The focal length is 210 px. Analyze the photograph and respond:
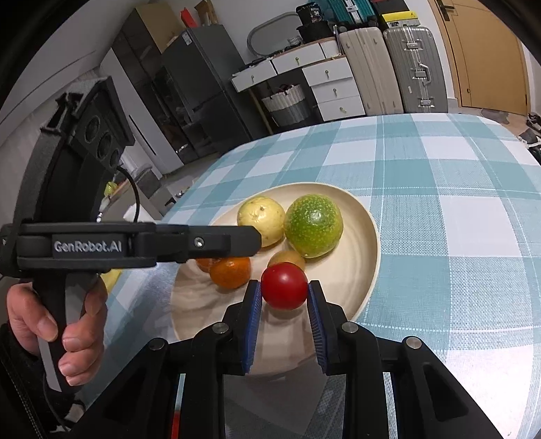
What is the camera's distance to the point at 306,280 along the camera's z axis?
0.390 feet

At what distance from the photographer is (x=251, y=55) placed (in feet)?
5.512

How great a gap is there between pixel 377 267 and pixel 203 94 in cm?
214.2

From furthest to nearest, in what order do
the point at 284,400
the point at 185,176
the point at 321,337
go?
the point at 185,176, the point at 284,400, the point at 321,337

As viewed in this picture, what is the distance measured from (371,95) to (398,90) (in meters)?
0.208

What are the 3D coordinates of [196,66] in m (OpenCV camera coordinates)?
(-0.688, -1.405, 1.491)

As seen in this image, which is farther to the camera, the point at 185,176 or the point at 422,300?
the point at 185,176

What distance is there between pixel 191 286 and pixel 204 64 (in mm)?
1978

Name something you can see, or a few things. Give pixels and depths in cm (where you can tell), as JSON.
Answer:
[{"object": "red tomato", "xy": [284, 285], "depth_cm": 11.3}, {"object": "plate", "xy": [368, 273]}]

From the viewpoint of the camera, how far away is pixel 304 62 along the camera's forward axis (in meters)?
1.229

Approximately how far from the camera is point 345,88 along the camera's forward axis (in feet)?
4.118

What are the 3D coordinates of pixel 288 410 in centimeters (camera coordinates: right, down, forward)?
(0.9, 12.1, 9.5)

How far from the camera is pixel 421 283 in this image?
0.118 m

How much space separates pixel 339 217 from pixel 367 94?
1.509 meters

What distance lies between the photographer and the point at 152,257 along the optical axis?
0.268 ft

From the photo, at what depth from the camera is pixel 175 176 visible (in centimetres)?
281.5

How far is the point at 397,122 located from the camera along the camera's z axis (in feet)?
1.015

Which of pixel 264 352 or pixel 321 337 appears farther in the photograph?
pixel 264 352
